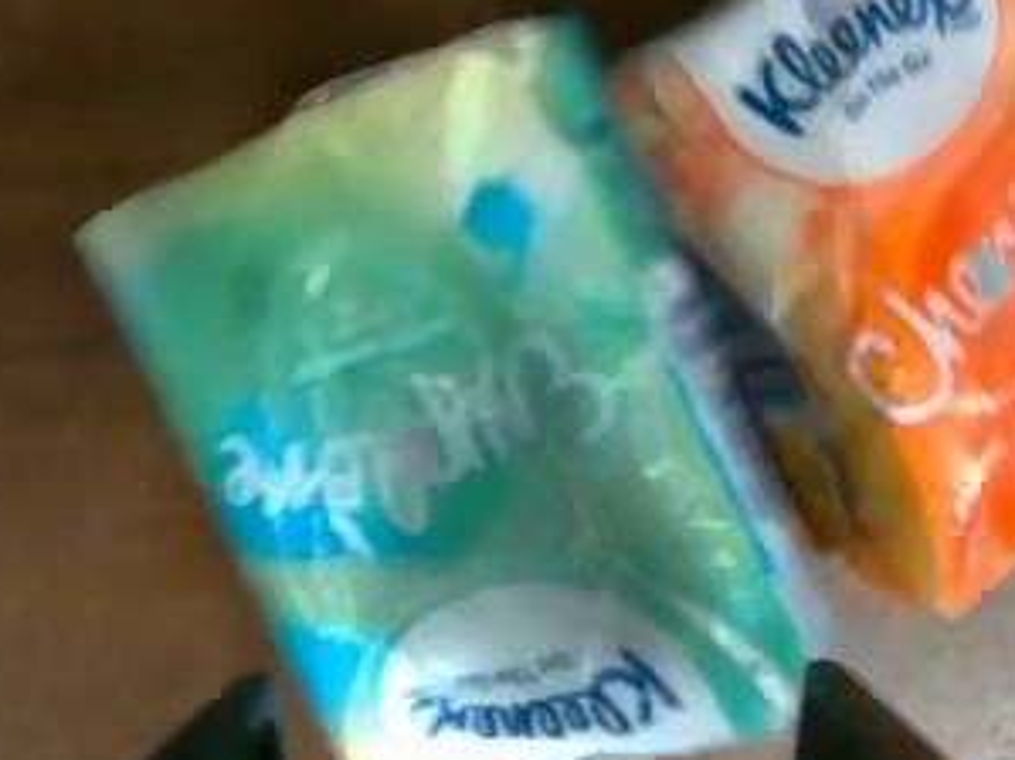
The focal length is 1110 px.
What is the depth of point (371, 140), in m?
0.11
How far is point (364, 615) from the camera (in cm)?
11.4
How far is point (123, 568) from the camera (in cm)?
13.8
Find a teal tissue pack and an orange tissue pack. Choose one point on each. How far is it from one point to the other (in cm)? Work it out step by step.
Teal tissue pack: at (449, 449), depth ≈ 11.5 cm
Orange tissue pack: at (955, 269), depth ≈ 12.4 cm
Gap in the image plane ≈ 5.9 cm
Depth gap = 12.4 − 11.5 = 0.9 cm
Straight-line distance = √(gap in the image plane² + depth gap²) = √(5.9² + 0.9²) = 6.0 cm
